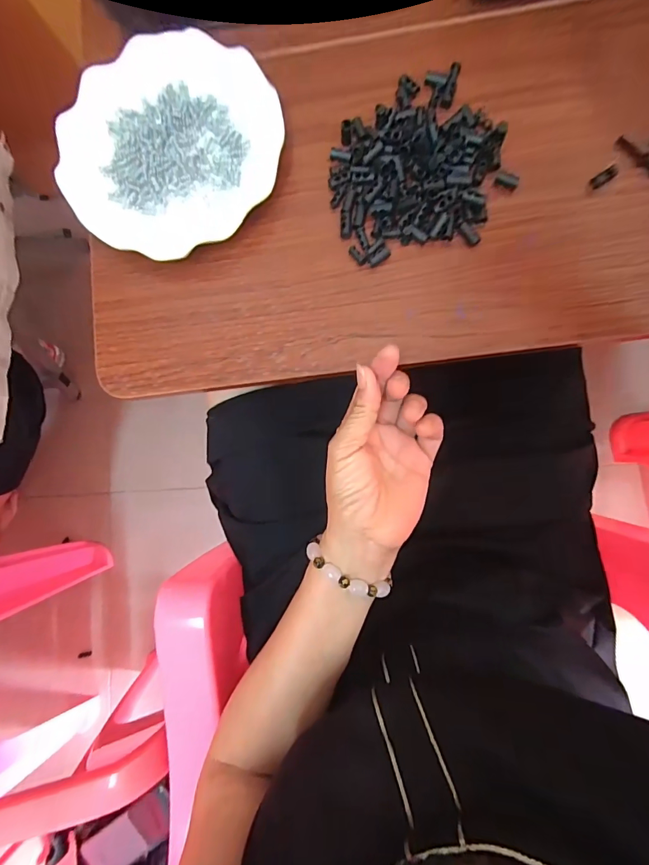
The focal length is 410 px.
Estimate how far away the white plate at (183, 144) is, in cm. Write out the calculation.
Endpoints: (169, 31), (169, 261)
True span ≈ 19.2 cm
Span in pixels = 261 - 31 = 230 px
Depth = focal length * true span / span in pixels = 410 * 19.2 / 230 = 34.2 cm
